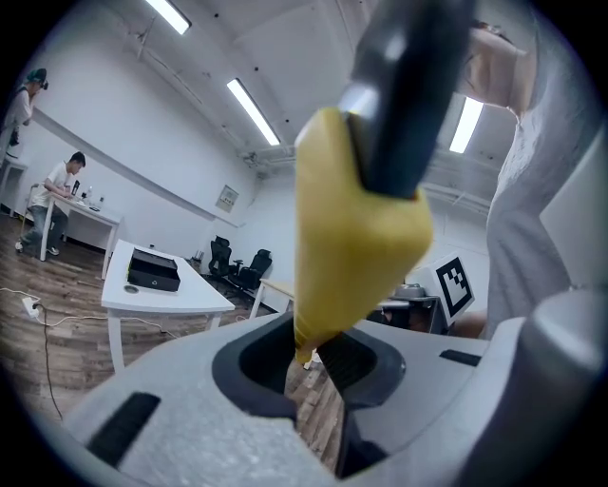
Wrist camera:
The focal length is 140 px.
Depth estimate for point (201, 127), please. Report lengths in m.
1.98 metres
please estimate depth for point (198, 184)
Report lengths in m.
2.36 metres
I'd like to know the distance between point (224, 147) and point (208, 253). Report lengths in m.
2.43 metres
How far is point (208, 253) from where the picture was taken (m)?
3.01 metres
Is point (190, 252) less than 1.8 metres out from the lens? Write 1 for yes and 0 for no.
0
